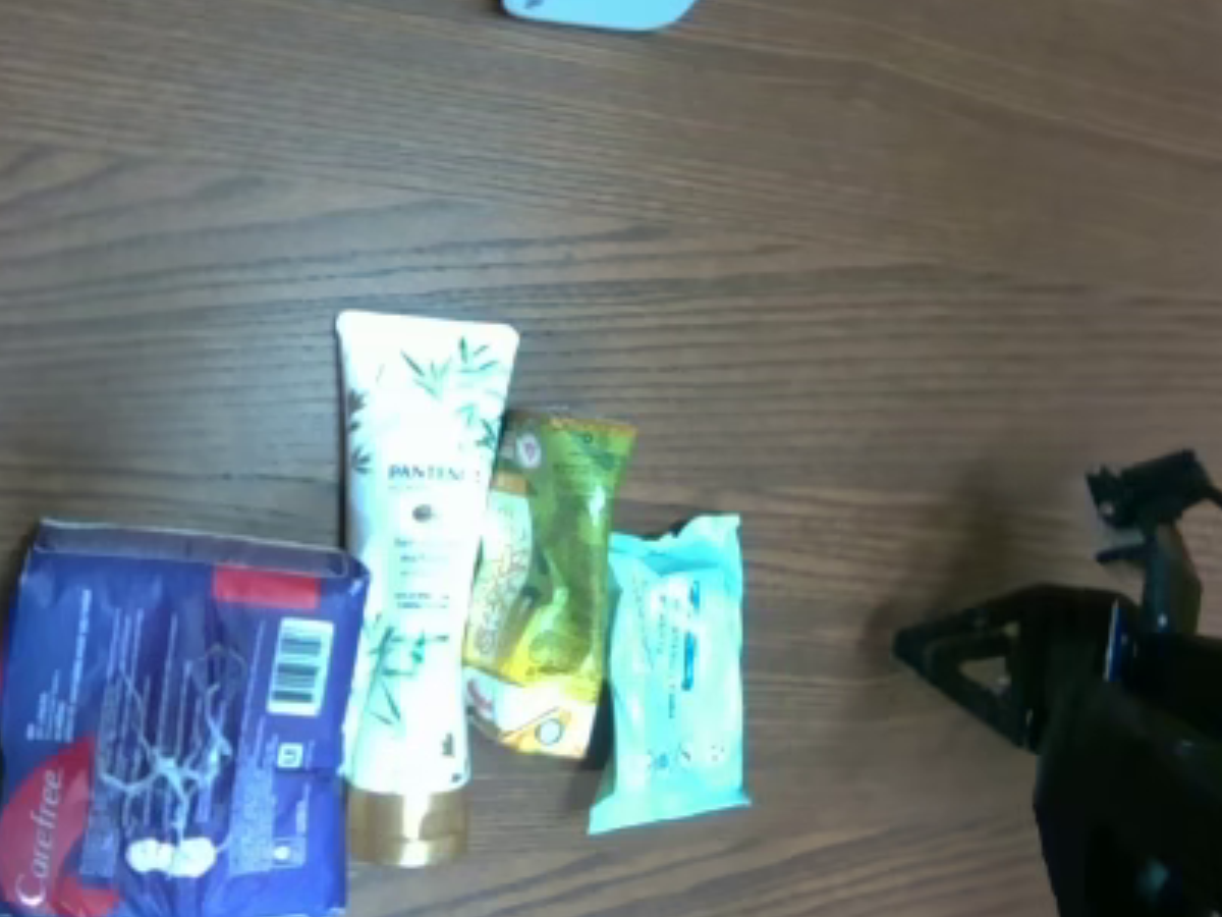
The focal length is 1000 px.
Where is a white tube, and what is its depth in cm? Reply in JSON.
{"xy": [426, 365], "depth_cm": 41.2}
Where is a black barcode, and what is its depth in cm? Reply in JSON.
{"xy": [303, 646], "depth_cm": 35.1}
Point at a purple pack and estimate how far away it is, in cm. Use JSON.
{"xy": [175, 661], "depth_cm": 33.5}
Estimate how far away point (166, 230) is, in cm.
40.1
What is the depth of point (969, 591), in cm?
50.8
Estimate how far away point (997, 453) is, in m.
0.52
